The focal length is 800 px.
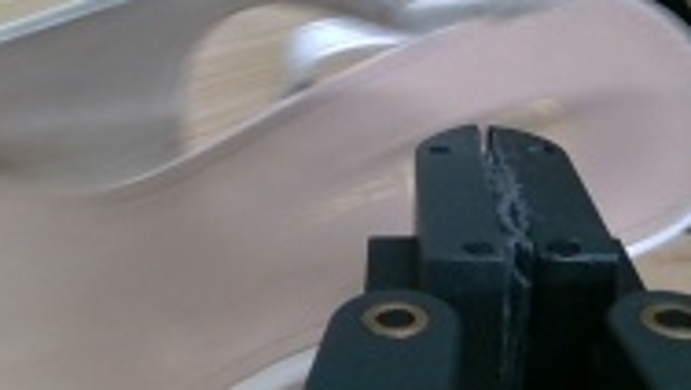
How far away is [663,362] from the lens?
0.068 m

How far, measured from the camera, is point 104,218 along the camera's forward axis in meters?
0.172

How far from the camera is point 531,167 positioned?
0.356 ft

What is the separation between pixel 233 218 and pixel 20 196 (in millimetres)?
44

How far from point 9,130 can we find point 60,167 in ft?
0.040

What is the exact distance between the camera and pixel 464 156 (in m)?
0.113

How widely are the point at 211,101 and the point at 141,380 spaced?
6.5cm

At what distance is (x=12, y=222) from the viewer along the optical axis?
16.8 centimetres

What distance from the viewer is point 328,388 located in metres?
0.067

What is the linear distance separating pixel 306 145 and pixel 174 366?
5.2cm

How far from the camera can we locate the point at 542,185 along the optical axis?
0.099m

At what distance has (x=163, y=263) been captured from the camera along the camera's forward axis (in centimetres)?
17.1

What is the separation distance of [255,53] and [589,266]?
132mm

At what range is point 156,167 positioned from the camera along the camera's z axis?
6.93 inches

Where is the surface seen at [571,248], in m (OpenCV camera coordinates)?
(0.024, 0.006, 0.085)

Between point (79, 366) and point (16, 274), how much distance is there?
0.074 feet

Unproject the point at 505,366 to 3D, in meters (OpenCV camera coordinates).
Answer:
(0.017, 0.018, 0.084)

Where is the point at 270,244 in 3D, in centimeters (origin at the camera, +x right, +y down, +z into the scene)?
(-1.6, 1.0, 17.1)
